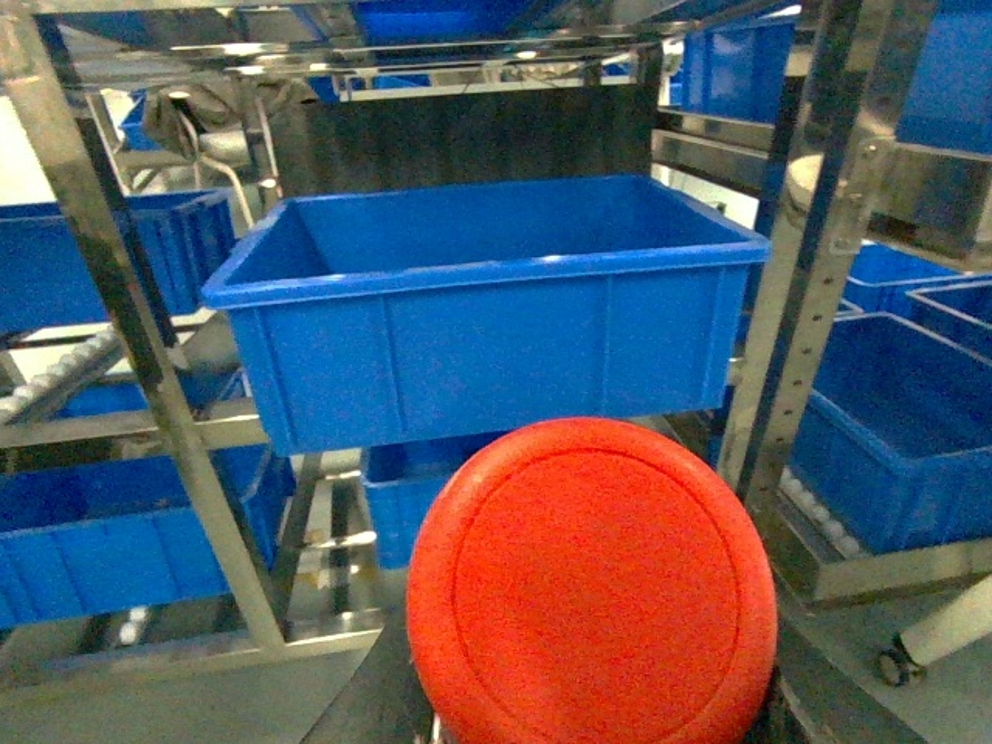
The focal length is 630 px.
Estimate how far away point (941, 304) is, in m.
1.215
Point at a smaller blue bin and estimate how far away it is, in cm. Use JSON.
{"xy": [927, 468], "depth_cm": 79.8}
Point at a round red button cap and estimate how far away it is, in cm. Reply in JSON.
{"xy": [591, 597], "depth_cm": 6.7}
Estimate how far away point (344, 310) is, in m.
0.509
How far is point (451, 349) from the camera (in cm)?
53.8
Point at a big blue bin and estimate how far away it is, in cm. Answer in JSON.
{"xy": [453, 310], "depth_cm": 52.0}
